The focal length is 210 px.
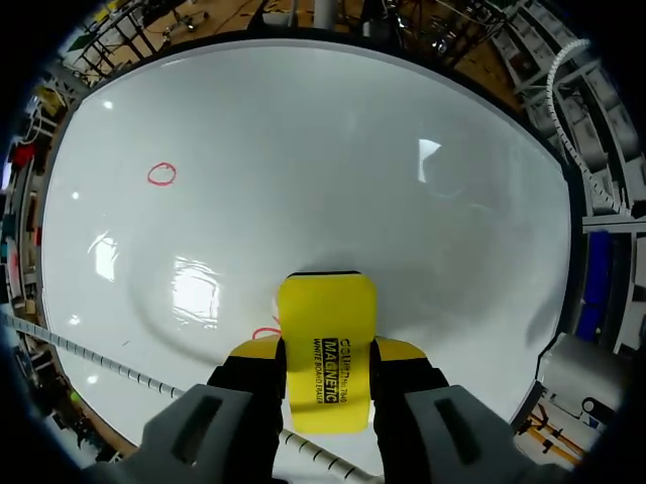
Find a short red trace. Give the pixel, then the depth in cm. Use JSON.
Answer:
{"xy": [264, 329], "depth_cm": 12.8}

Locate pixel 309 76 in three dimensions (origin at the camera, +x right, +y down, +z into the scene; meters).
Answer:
(-0.015, -0.136, 0.129)

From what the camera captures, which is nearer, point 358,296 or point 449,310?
point 358,296

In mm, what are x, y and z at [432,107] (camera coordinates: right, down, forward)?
(89, -119, 136)

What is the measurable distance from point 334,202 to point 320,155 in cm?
3.3

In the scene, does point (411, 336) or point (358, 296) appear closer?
point (358, 296)

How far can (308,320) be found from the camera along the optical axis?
0.09m

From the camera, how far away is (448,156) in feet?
0.45

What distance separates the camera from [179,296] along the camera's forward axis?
123 mm

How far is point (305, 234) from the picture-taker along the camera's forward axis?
5.12 inches

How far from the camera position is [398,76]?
13.4cm

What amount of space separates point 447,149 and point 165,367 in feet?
0.98

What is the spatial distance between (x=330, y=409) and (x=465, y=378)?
0.14 m

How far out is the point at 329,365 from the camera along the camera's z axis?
0.298 ft

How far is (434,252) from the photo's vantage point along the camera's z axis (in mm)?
136

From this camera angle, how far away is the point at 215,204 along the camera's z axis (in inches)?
4.94

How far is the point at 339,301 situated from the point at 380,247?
0.177 ft

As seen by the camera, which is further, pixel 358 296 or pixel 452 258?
pixel 452 258

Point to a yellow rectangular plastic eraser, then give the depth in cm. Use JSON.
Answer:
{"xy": [325, 334], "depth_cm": 9.2}
